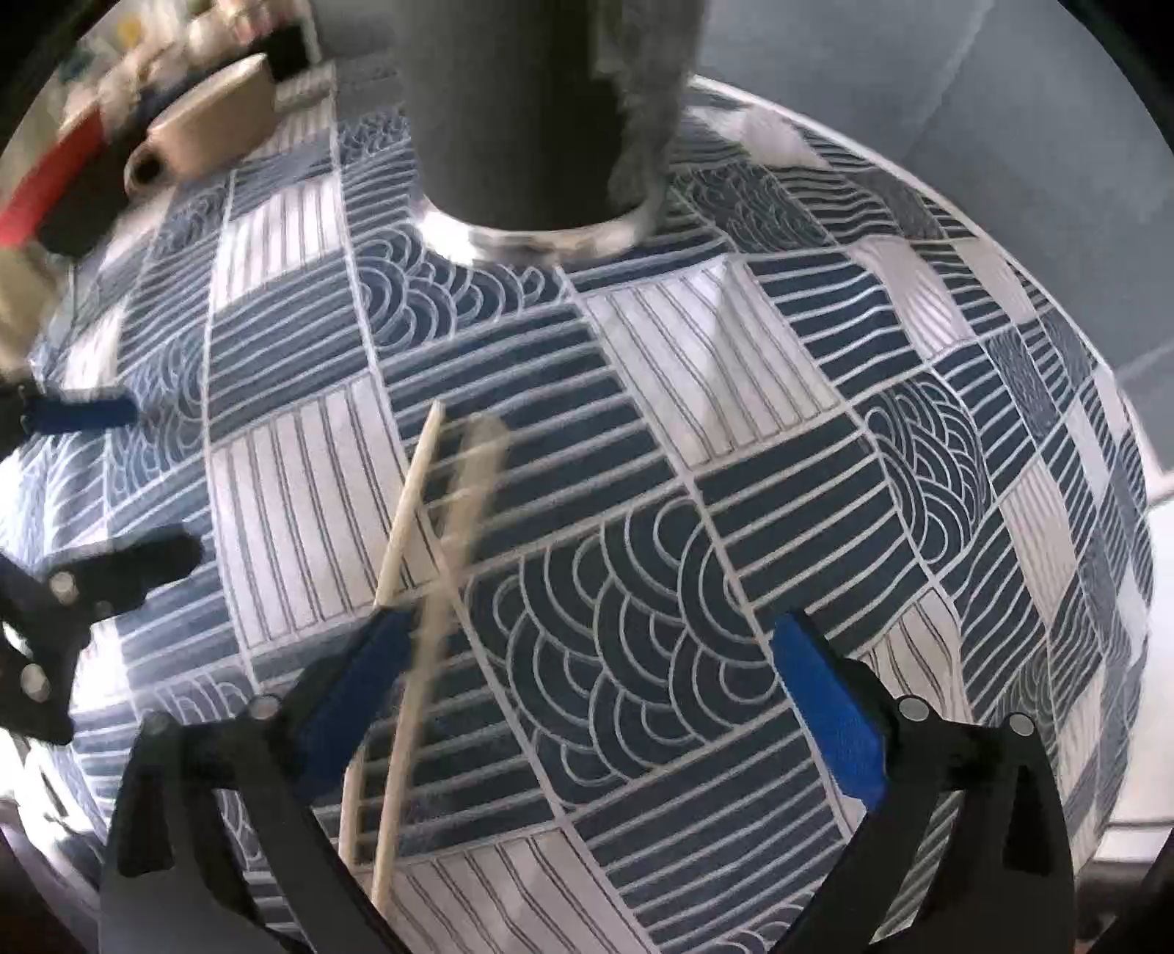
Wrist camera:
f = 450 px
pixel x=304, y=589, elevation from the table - 0.0 inches.
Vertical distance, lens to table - 4.9 inches.
